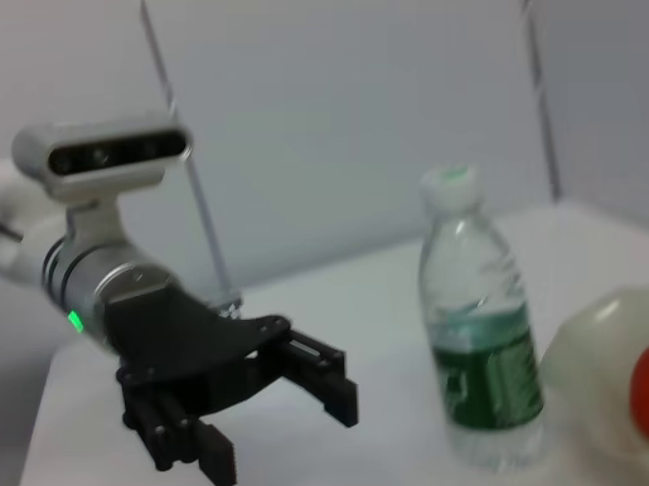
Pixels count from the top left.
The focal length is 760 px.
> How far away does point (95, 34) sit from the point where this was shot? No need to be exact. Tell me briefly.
Approximately 0.77m.
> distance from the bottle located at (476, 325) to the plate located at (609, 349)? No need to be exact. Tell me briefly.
~0.11m
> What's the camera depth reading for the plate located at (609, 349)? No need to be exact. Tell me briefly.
Depth: 0.48m.
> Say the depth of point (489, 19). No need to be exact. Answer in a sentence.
I'd say 0.84m.
